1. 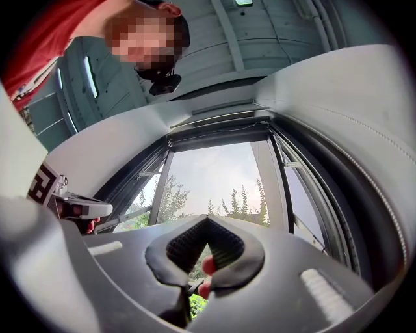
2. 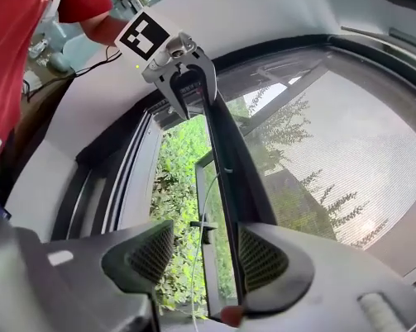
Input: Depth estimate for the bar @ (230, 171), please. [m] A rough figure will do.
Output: roughly 0.12 meters
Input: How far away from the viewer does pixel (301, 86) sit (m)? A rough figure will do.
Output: roughly 0.37 meters
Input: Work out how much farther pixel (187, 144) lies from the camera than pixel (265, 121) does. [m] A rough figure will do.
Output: roughly 0.44 meters
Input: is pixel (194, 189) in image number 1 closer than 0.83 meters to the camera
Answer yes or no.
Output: yes
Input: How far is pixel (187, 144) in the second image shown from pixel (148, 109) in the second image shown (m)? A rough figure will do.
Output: roughly 0.52 meters
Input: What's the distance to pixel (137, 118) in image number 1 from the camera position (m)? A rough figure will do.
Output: roughly 0.47 meters
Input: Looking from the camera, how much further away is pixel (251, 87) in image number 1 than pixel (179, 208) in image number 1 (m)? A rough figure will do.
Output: roughly 0.39 meters
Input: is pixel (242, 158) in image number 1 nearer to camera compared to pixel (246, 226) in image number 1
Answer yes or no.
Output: no
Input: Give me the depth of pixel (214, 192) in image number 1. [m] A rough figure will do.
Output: roughly 0.48 meters
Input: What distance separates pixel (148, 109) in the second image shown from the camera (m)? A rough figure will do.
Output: roughly 0.41 meters
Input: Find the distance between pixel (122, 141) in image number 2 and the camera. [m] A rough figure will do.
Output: roughly 0.53 meters
